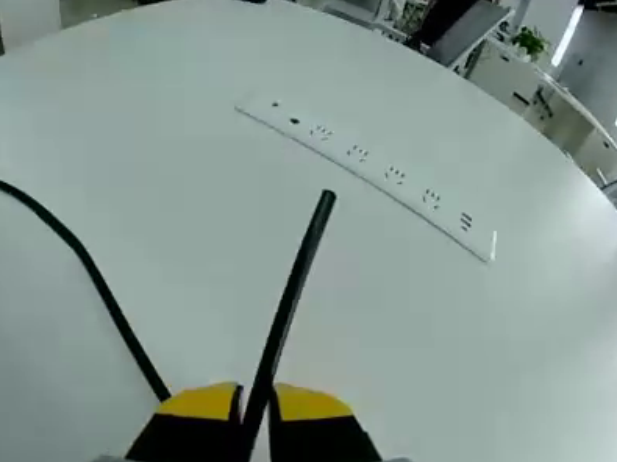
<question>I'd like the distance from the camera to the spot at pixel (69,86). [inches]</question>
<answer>The camera is 11.0 inches from the spot at pixel (69,86).</answer>
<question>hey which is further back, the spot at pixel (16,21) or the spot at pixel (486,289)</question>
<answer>The spot at pixel (16,21).</answer>
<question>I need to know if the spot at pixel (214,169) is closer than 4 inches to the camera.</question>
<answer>No.</answer>
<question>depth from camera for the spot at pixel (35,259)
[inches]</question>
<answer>About 6.1 inches from the camera.</answer>
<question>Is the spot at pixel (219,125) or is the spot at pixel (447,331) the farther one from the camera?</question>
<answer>The spot at pixel (219,125) is deeper.</answer>
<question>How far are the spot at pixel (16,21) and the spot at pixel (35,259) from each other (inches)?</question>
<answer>Roughly 71.2 inches.</answer>
